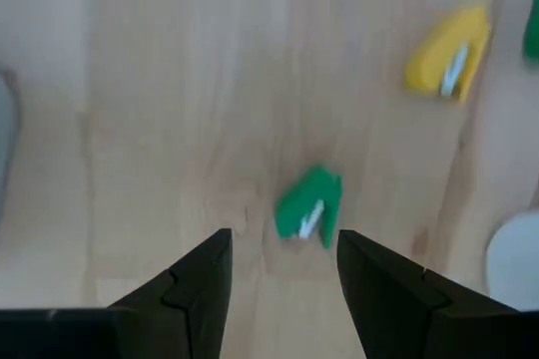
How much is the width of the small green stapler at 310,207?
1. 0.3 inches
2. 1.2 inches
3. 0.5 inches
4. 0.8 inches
2
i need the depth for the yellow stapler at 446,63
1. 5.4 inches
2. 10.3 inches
1
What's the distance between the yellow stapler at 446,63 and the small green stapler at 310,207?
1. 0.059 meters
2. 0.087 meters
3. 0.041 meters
2
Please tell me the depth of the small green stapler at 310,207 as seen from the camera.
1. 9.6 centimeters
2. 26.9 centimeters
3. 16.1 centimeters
3
